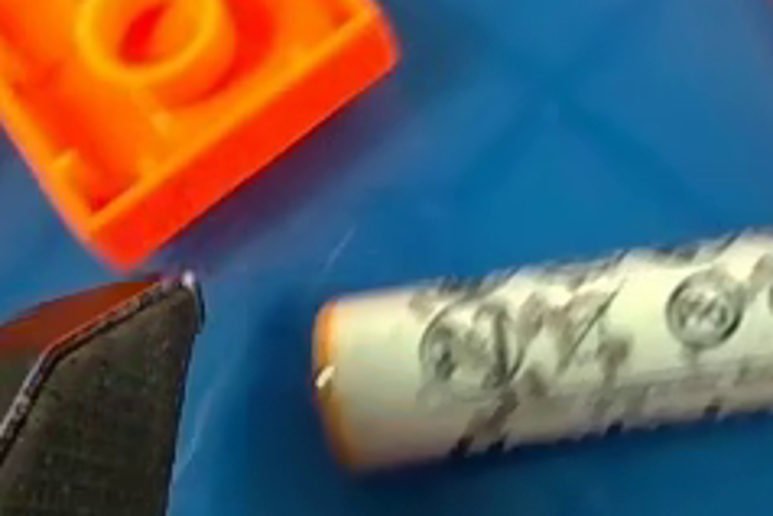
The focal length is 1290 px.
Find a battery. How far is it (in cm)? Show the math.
Pixel: (628, 329)
Edge pixels: (620, 253), (645, 426)
Size in the image = √((645 − 620)² + (426 − 253)²) = 175 px
True size ≈ 1.4 cm
Depth = focal length × true size / size in the image = 1290 × 1.4 / 175 = 10.3 cm
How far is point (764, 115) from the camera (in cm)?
11.2
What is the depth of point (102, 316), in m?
0.087
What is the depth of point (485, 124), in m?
0.115
